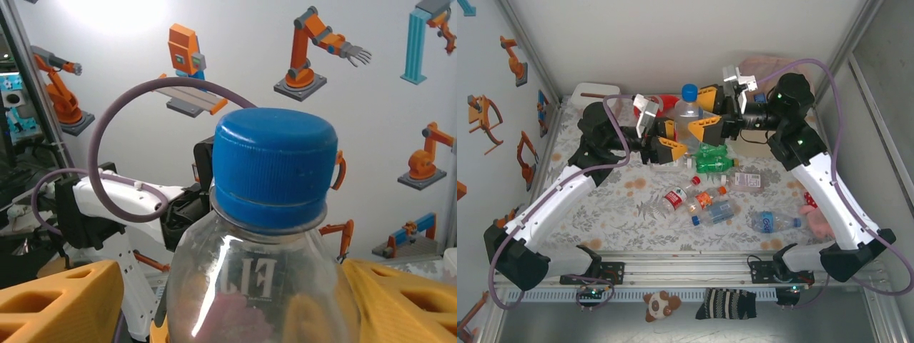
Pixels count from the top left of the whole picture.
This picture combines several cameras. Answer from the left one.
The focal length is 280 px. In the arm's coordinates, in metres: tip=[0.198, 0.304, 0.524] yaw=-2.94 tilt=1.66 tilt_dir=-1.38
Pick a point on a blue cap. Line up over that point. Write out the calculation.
Blue cap: at (274, 168)
Where the gripper would land: (231, 273)
Gap right in the image ≈ 0.016 m
Gap up in the image ≈ -0.005 m, ignoring height (the point only appears above the landing spot because of the viewpoint)
Image right, in the arm's axes = (cos(yaw), sin(yaw)) = (cos(-2.94), sin(-2.94)) = (-0.980, -0.200)
Image up, in the arm's axes = (-sin(yaw), cos(yaw)) = (0.200, -0.980)
Move = gap right × image right + gap up × image up = 0.016 × (-0.980, -0.200) + (-0.005) × (0.200, -0.980) = (-0.017, 0.002) m
Target = tip + move = (0.198, 0.304) + (-0.017, 0.002) = (0.181, 0.306) m
Length of the move = √((-0.017)² + 0.002²) = 0.017 m
Already lined up (within 0.02 m)? 0.017 < 0.02, so yes
